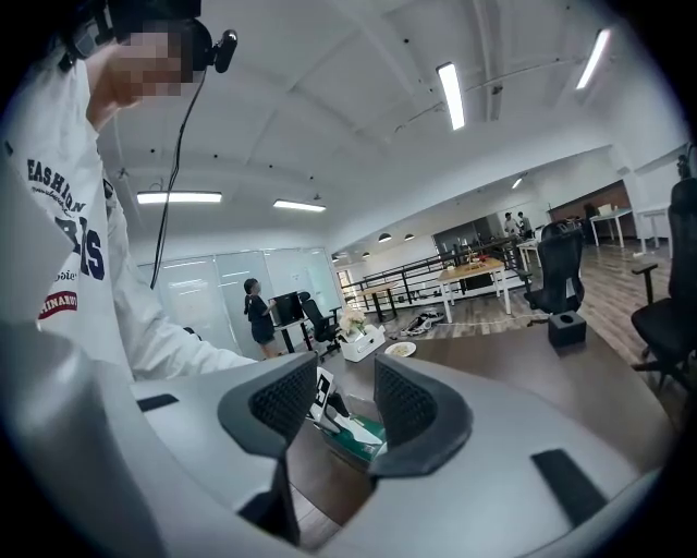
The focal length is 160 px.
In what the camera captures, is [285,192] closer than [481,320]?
No

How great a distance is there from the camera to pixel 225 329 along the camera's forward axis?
2.61m

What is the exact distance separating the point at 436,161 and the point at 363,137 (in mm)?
1743

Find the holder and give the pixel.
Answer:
(354, 445)

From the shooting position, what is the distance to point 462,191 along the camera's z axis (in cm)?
286.2

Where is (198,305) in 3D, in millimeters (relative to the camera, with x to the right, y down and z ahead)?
(-2743, 574, 2391)

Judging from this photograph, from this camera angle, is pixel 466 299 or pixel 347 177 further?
pixel 347 177

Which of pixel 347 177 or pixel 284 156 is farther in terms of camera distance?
pixel 347 177

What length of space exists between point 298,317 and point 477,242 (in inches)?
314.00

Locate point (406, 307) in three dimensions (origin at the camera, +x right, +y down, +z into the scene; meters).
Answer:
(1.501, 0.849, 4.007)

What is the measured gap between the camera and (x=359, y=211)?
452.1 cm

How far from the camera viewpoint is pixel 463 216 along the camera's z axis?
6.06 m

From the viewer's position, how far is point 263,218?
150.57 inches

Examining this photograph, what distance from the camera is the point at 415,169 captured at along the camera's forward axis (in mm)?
3368

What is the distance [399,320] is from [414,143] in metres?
3.91

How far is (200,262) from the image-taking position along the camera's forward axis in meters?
2.60

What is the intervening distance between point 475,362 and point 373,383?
0.39 m

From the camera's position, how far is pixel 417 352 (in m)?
0.68
